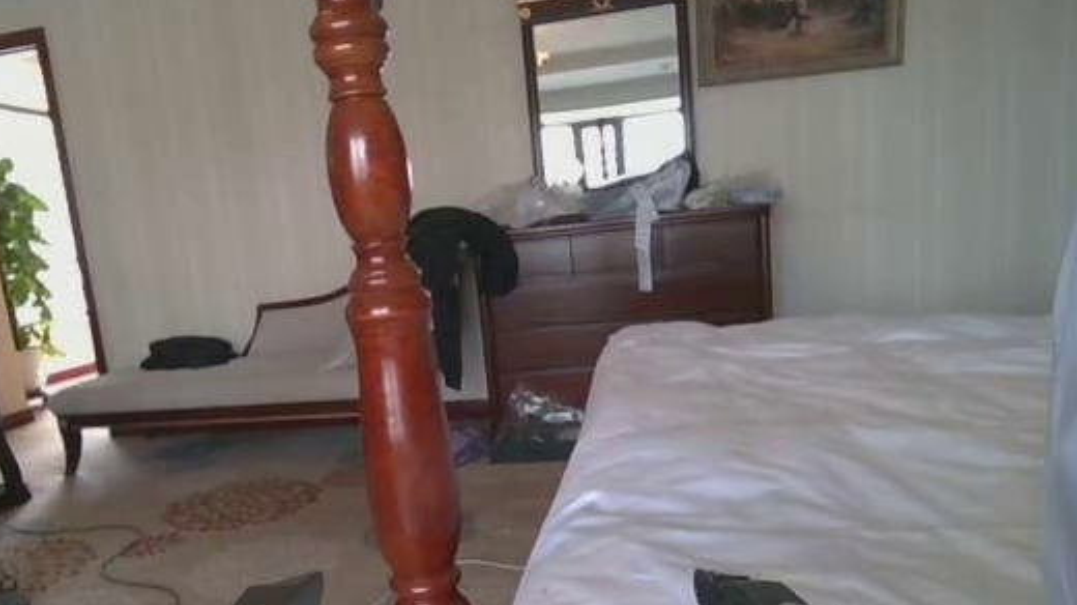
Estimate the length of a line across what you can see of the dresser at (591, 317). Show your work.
Actual size ≈ 113.7 cm
Edge pixels: (485, 327), (770, 302)
Apparent size = √((770 - 485)² + (327 - 302)²) = 286 px
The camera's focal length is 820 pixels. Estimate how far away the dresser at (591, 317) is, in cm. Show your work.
Depth = focal length × actual size / apparent size = 820 × 113.7 / 286 = 326.0 cm
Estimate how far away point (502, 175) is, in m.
3.755
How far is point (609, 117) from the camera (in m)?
3.560
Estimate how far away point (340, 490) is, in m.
3.048
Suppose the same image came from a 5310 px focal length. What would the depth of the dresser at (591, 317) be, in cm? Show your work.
Depth = focal length × actual size / apparent size = 5310 × 113.7 / 286 = 2111.0 cm
